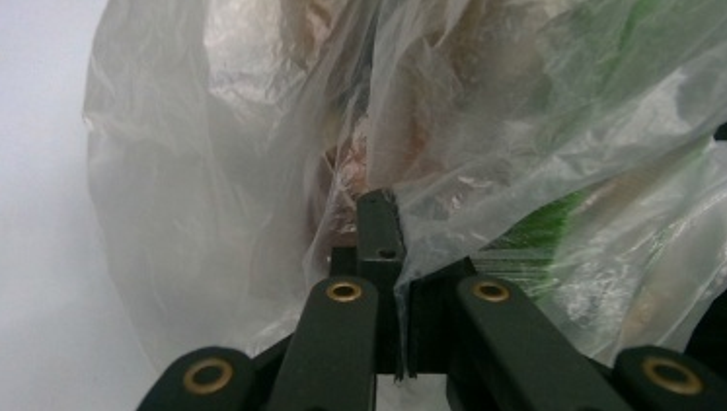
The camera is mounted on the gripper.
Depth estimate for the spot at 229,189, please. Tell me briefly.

Approximately 7 in.

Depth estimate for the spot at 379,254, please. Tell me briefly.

Approximately 3 in.

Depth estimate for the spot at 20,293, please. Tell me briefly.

Approximately 5 in.

